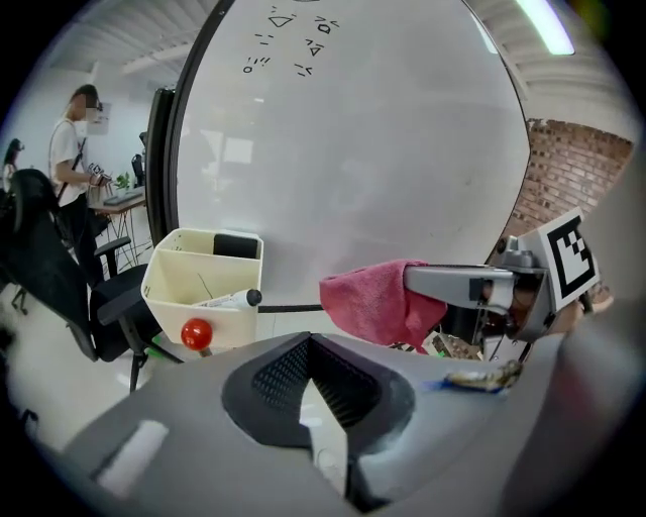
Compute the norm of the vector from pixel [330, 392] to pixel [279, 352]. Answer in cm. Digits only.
4.7
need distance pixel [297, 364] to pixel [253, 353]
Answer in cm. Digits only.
3.3
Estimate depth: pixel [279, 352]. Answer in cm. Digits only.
7.6
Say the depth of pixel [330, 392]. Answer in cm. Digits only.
8.3
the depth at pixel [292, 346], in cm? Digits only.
8.6
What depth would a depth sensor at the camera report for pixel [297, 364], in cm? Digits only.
9.0
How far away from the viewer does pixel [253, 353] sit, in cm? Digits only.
7.2
